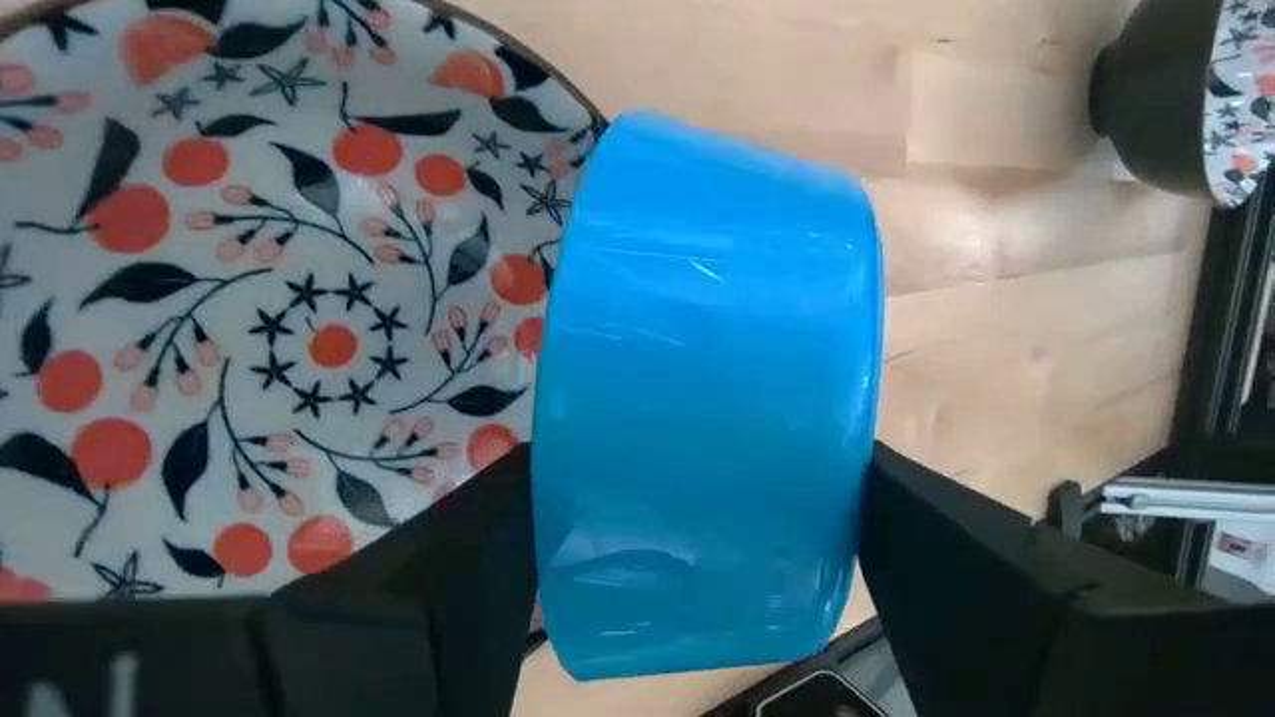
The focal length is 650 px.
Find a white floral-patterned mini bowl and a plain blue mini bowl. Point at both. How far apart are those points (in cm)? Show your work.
White floral-patterned mini bowl: at (289, 162), depth ≈ 11.9 cm
Plain blue mini bowl: at (706, 385), depth ≈ 8.7 cm
Gap across the image ≈ 8.4 cm
Depth gap = 11.9 - 8.7 = 3.2 cm
Distance = √(gap across the image² + depth gap²) = √(8.4² + 3.2²) = 9.0 cm
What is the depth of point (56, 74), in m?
0.077
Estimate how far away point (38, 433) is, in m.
0.099
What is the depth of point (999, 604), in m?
0.067
